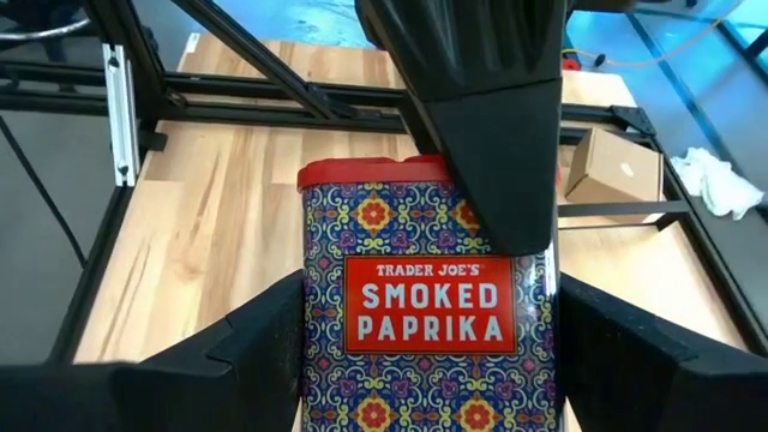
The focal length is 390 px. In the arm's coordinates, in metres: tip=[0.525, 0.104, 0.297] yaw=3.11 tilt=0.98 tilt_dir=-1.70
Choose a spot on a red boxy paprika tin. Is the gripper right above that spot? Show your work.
Red boxy paprika tin: pixel (430, 313)
Going straight down, the gripper lands at: (428, 284)
Offset right in the picture ≈ -0.005 m
Offset up in the picture ≈ -0.018 m
Picture right, in the arm's axes = (cos(yaw), sin(yaw)) = (cos(3.11), sin(3.11)) = (-1.000, 0.032)
Picture up, in the arm's axes = (-sin(yaw), cos(yaw)) = (-0.032, -1.000)
Move = offset right × picture right + offset up × picture up = -0.005 × (-1.000, 0.032) + (-0.018) × (-0.032, -1.000) = (0.006, 0.018) m
Target = tip + move = (0.525, 0.104) + (0.006, 0.018) = (0.531, 0.122) m
Length of the move = √(0.006² + 0.018²) = 0.019 m
Lined up (within 0.02 m)? 0.019 < 0.02, so yes
